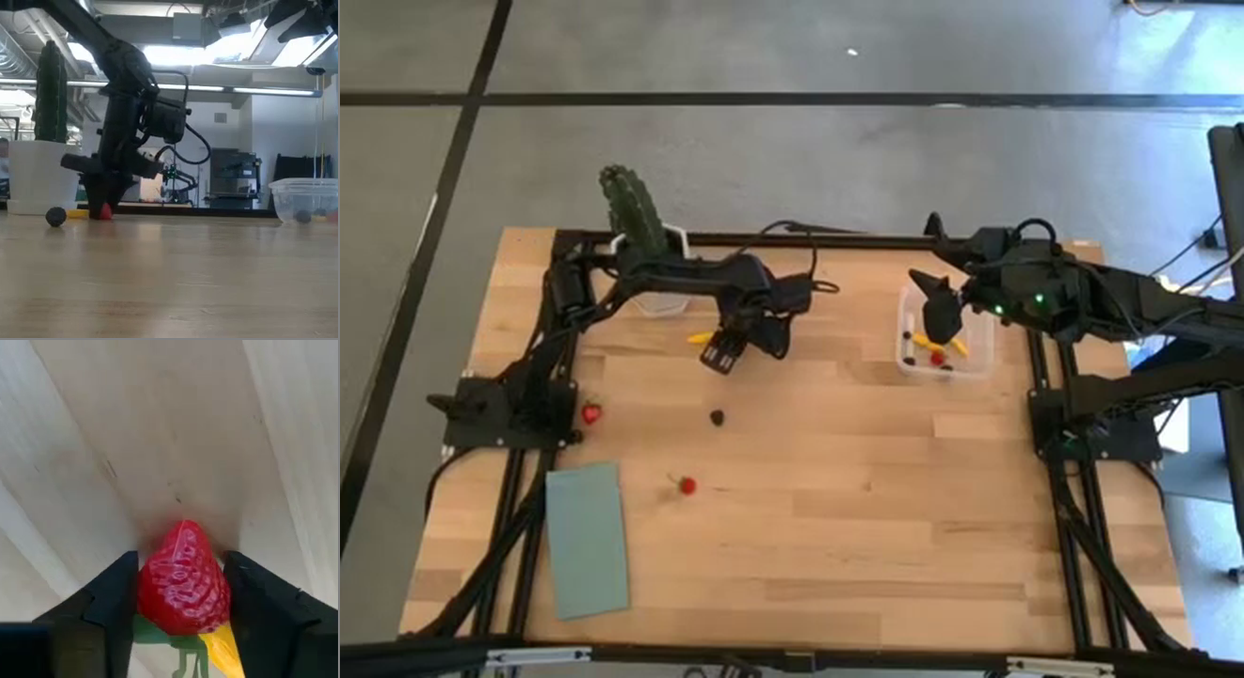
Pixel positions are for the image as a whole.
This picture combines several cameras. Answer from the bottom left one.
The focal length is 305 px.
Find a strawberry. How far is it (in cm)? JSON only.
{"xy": [181, 579], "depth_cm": 9.0}
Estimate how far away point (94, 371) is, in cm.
8.2
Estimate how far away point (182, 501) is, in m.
0.10
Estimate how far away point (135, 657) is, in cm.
14.3
